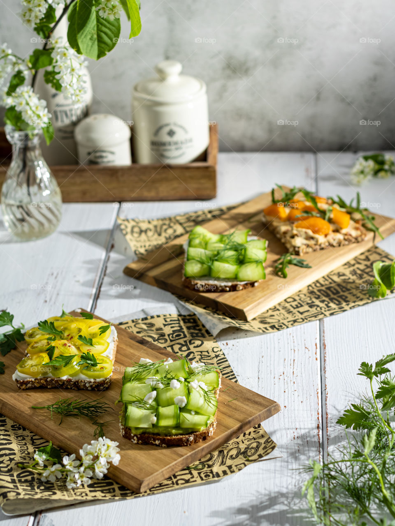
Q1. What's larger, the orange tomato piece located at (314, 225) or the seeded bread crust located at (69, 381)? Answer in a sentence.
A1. Going by longest dimension, the larger of the orange tomato piece located at (314, 225) and the seeded bread crust located at (69, 381) is the seeded bread crust.

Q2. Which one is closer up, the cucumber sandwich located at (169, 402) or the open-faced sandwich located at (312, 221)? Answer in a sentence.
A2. In the comparison between the cucumber sandwich located at (169, 402) and the open-faced sandwich located at (312, 221), the closer to the camera is the cucumber sandwich.

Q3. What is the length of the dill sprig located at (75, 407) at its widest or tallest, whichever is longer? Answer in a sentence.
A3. The actual length of the dill sprig located at (75, 407) is close to 7.7cm.

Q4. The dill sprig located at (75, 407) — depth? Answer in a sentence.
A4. The distance between the lens and the dill sprig located at (75, 407) is 86.5cm.

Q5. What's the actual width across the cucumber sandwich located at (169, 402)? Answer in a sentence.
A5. For the cucumber sandwich located at (169, 402), the width is 8.9cm.

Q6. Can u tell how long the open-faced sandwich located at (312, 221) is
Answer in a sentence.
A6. The estimate for the length of the open-faced sandwich located at (312, 221) is 13.2cm.

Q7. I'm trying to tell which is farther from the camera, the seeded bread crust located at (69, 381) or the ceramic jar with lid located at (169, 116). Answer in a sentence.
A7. Out of the seeded bread crust located at (69, 381) and the ceramic jar with lid located at (169, 116), the one further from the camera is the ceramic jar with lid.

